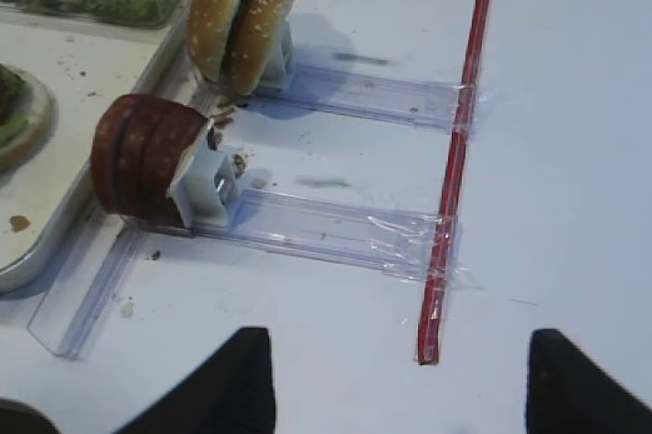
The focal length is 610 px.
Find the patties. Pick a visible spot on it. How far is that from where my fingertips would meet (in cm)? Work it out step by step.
Where the fingertips would meet: at (400, 375), depth ≈ 11.9 cm
Patties: at (142, 158), depth ≈ 29.2 cm
Forward = object depth − fingertip depth = 29.2 − 11.9 = 17.3 cm
Right of the fingertips ≈ -12.3 cm
Down from the fingertips ≈ -5.6 cm
Straight-line distance = √(forward² + right² + down²) = √(17.3² + (-12.3)² + (-5.6)²) = 22.0 cm
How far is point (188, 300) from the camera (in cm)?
31.1
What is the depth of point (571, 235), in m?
0.345
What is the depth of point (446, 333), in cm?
30.7
